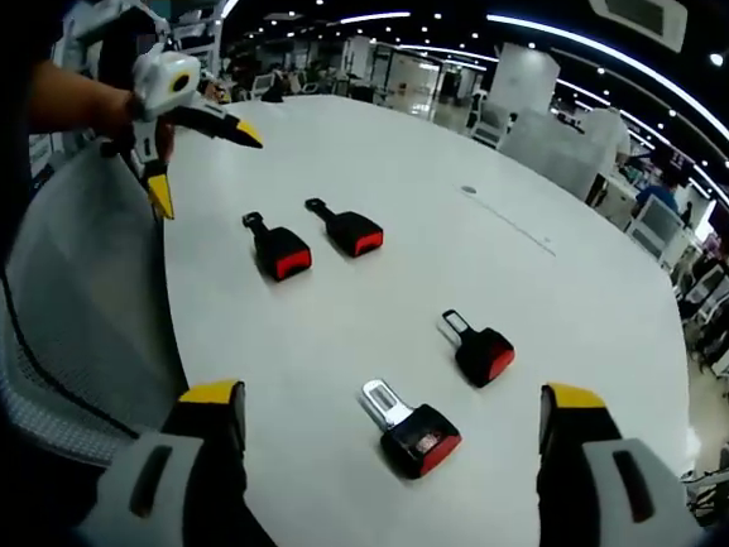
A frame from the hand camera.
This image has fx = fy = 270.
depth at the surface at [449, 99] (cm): 476.6
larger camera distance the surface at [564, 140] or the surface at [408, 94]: surface at [408, 94]
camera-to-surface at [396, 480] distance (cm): 15.4
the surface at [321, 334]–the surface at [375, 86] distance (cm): 607.7
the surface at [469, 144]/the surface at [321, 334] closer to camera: surface at [321, 334]
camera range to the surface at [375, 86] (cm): 473.9
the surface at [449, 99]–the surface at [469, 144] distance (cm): 526.1
